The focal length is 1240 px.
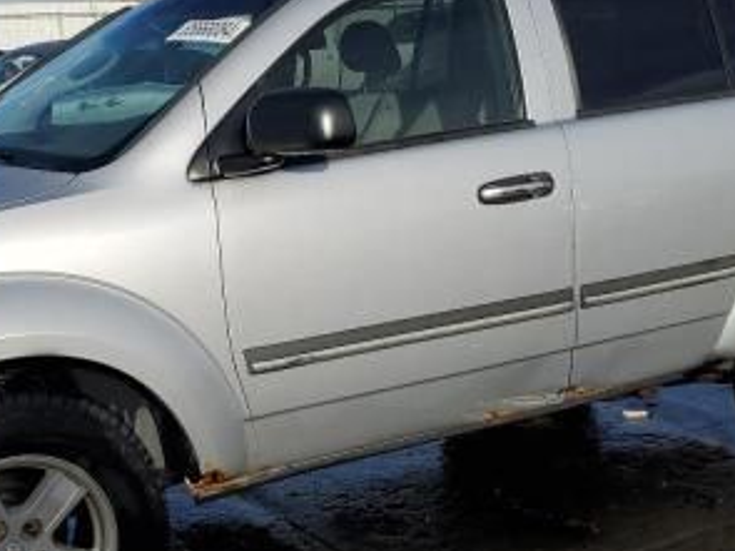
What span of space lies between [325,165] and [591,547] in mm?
1623

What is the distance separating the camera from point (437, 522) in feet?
14.3

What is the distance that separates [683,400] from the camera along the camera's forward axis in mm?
5772

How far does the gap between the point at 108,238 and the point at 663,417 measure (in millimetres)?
3172

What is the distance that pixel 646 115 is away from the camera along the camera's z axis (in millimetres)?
4009

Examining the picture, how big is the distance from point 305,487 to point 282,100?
1964 millimetres

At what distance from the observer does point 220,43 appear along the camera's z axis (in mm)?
3512

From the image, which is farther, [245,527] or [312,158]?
[245,527]

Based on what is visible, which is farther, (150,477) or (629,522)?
(629,522)

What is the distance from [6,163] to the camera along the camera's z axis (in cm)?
347

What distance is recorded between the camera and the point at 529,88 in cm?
381

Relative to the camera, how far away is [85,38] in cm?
431

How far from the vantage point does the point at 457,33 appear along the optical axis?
12.5 ft

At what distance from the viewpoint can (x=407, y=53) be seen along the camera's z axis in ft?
12.3

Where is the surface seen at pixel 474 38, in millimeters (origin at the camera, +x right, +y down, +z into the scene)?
(326, -728, 3834)

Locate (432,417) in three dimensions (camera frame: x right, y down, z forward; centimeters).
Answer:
(19, 42, 373)

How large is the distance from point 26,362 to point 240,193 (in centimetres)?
71

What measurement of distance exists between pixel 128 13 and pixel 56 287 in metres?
1.55

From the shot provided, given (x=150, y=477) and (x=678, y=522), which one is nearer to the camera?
(x=150, y=477)

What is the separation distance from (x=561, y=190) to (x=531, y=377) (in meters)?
0.58

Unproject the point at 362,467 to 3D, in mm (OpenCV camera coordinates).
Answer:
(-24, 752, 4929)
